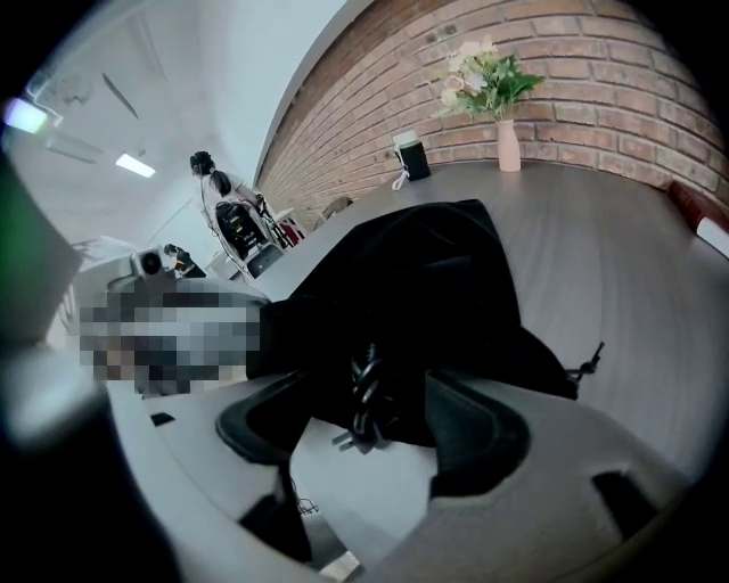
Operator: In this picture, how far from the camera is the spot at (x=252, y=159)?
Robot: 1687 mm
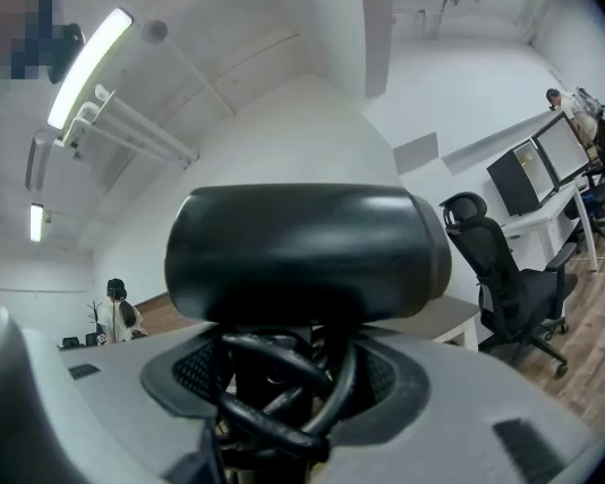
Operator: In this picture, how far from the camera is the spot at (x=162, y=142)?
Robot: 1309 mm
